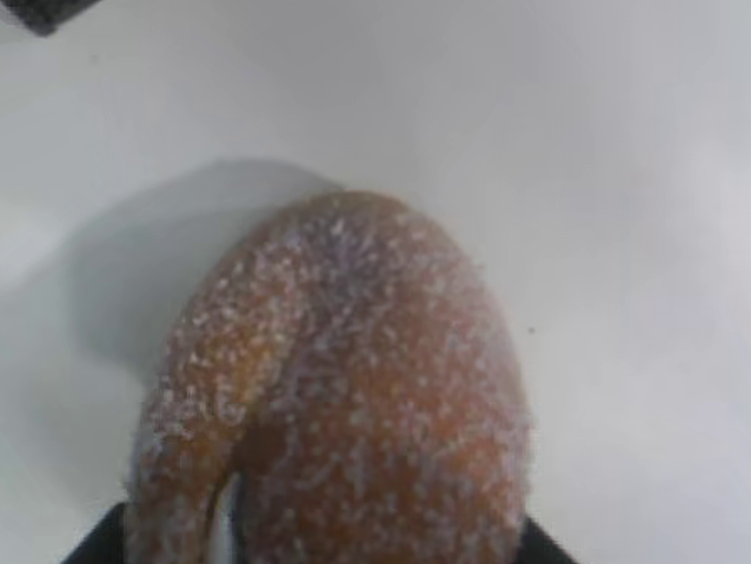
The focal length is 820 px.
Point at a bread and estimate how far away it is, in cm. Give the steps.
Pixel: (339, 371)
Edge pixels: (132, 483), (524, 483)
Size in pixels = 524 - 132 = 392 px
Real size ≈ 4.5 cm
Distance = focal length × real size / size in pixels = 820 × 4.5 / 392 = 9.4 cm
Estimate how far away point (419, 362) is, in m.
0.092
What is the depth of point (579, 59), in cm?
14.0
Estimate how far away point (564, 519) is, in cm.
15.4
